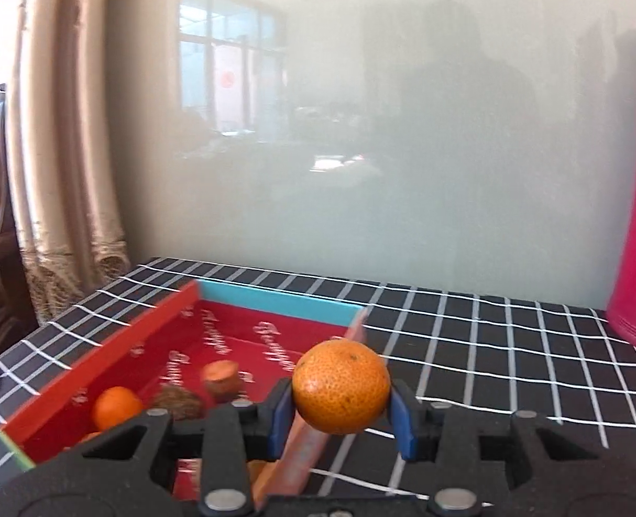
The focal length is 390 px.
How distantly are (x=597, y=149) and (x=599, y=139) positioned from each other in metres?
0.013

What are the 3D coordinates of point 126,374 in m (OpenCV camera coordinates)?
(-0.154, 0.088, 0.275)

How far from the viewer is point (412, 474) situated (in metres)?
0.212

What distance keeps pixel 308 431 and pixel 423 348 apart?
17.8 cm

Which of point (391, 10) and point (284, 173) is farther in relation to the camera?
point (284, 173)

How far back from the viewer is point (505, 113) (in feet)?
1.312

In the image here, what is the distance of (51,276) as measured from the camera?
556mm

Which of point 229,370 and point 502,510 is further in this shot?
point 229,370

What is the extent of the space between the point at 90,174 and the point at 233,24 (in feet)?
1.075

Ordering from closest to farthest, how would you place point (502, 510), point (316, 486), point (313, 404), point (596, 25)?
point (502, 510) → point (313, 404) → point (316, 486) → point (596, 25)

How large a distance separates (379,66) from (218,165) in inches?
10.80

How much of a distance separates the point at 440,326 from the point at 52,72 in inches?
27.16

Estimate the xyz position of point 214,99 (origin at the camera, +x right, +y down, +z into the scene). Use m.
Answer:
(-0.155, -0.237, 0.534)

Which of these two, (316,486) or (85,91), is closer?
(316,486)

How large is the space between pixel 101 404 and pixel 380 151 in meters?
0.408

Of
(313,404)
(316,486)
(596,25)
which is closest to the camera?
(313,404)

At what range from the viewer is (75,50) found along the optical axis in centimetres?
49.2

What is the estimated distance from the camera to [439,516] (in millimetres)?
49

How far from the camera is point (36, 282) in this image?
22.39 inches

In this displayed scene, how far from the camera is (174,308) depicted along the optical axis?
33.0cm

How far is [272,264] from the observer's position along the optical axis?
0.583 meters

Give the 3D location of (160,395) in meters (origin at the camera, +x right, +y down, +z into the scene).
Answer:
(-0.114, 0.094, 0.250)

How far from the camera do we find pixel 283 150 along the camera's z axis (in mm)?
520
